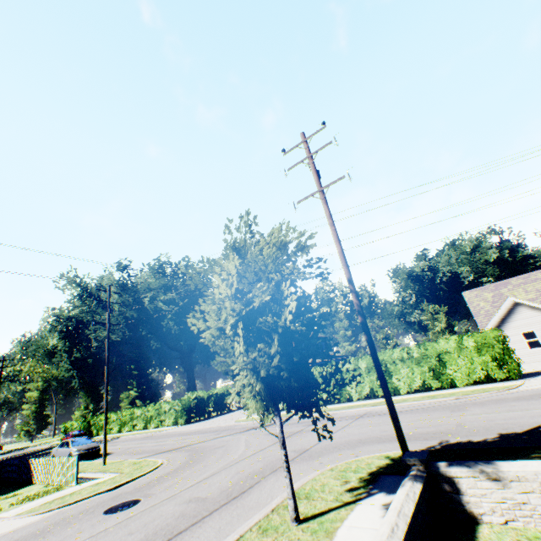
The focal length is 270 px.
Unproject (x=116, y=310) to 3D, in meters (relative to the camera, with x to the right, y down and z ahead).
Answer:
(-36.82, 9.58, 64.56)

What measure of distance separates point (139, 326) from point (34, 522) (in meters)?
58.7

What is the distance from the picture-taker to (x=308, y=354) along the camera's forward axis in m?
6.38

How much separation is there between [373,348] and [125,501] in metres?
10.1

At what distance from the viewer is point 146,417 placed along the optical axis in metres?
35.6

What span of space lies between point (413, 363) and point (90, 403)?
74668 mm

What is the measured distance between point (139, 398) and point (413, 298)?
209 ft

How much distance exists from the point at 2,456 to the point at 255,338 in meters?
65.6

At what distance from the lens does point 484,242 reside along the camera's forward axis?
66.6 meters

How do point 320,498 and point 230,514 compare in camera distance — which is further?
point 230,514

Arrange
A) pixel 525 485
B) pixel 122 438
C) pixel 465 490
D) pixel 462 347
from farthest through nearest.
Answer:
pixel 122 438 > pixel 462 347 > pixel 465 490 > pixel 525 485

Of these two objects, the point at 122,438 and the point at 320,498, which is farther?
the point at 122,438

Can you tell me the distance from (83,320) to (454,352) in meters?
70.9

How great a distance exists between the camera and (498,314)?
2445 cm

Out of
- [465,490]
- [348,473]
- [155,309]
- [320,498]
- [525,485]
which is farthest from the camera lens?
[155,309]

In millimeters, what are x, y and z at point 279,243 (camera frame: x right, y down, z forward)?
(262, -812, 8000)

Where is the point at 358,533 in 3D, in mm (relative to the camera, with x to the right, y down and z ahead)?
(1583, 4719, 4848)

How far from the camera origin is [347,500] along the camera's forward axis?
6086 mm

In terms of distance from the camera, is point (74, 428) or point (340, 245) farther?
point (74, 428)

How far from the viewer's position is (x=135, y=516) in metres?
7.94

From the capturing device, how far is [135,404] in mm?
57688

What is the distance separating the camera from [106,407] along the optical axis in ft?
58.6

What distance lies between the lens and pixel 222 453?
13555 millimetres
